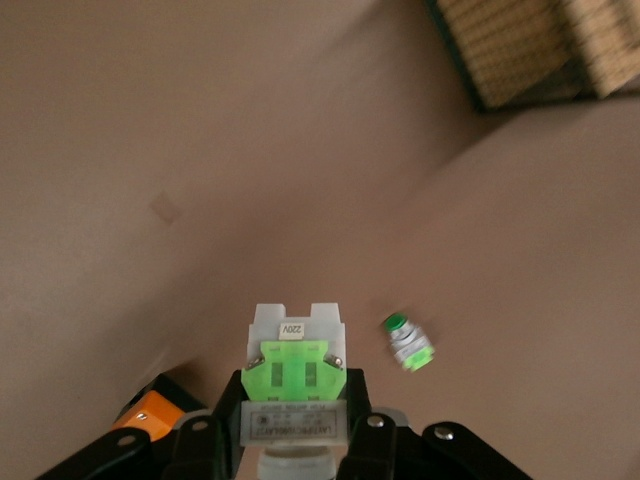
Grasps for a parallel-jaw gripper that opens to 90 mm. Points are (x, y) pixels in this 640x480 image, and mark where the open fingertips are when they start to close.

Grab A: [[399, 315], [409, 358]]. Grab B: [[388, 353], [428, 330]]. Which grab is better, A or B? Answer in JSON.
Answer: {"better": "B", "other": "too_narrow"}

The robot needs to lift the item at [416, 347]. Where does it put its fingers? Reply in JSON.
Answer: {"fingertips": [[383, 350], [426, 324]]}

